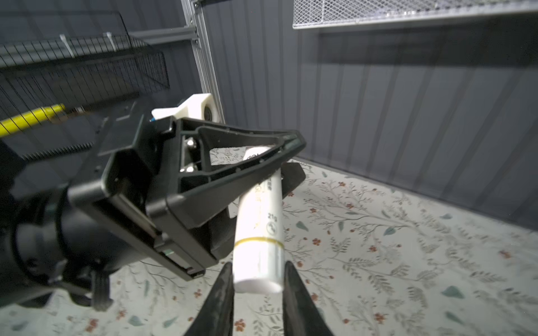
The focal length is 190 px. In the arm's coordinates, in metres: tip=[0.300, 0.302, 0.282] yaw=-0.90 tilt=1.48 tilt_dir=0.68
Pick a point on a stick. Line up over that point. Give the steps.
Stick: pixel (259, 220)
Going straight down, the gripper lands at: (257, 271)
Gap right in the picture ≈ 0.003 m
Gap up in the picture ≈ 0.010 m
Picture right, in the arm's axes = (cos(yaw), sin(yaw)) = (cos(-0.90), sin(-0.90)) = (0.622, -0.783)
Picture up, in the arm's axes = (-sin(yaw), cos(yaw)) = (0.783, 0.622)
Move = gap right · picture right + gap up · picture up = 0.003 · (0.622, -0.783) + 0.010 · (0.783, 0.622) = (0.010, 0.004) m
Goal = tip + move = (0.300, 0.302) + (0.010, 0.004) = (0.310, 0.306) m
Length of the move = √(0.010² + 0.004²) = 0.011 m
Lined up to begin with (within 0.02 m)? 0.011 < 0.02, so yes
